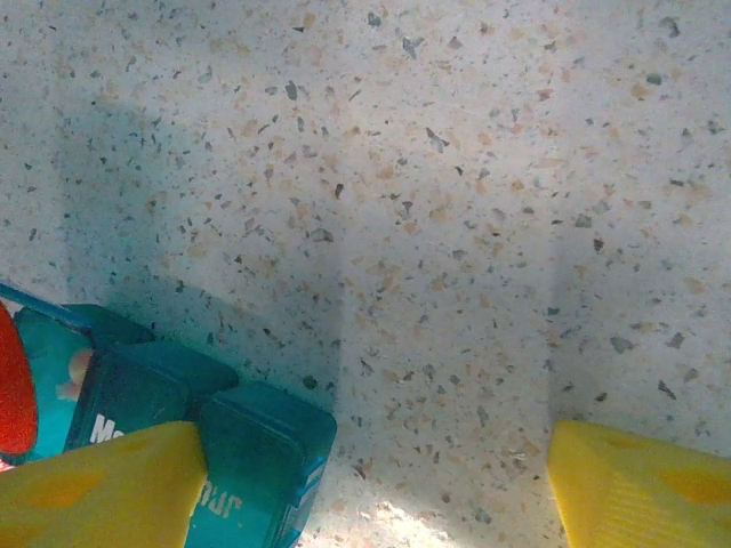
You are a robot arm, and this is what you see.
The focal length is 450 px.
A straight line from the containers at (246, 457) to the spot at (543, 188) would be 8.6 centimetres long.
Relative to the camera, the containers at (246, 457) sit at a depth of 9.4 centimetres.
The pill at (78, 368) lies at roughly 10.5 centimetres from the camera.
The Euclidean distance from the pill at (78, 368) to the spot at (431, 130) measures 10.1 centimetres.
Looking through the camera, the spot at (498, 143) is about 10.0 centimetres away.
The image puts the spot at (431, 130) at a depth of 10.4 centimetres.
